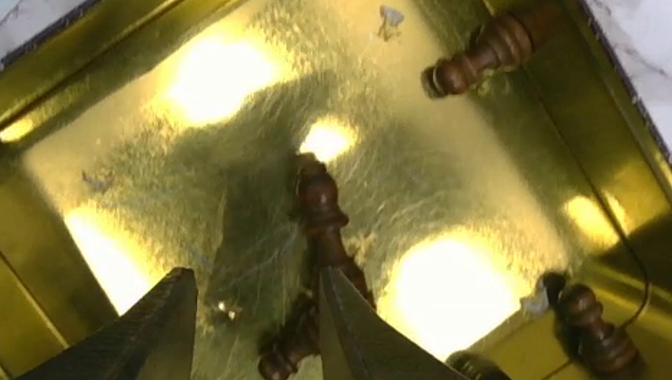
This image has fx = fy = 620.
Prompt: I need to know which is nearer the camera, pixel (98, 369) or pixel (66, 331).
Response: pixel (98, 369)

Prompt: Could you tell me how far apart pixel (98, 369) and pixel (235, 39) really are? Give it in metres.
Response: 0.130 m

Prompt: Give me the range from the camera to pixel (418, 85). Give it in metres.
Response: 0.201 m

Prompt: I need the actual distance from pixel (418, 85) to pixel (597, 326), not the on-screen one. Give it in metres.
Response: 0.095 m

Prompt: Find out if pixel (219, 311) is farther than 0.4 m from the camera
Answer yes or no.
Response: no

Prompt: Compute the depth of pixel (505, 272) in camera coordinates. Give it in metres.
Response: 0.210 m

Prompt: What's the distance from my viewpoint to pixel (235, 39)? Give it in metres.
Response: 0.191 m

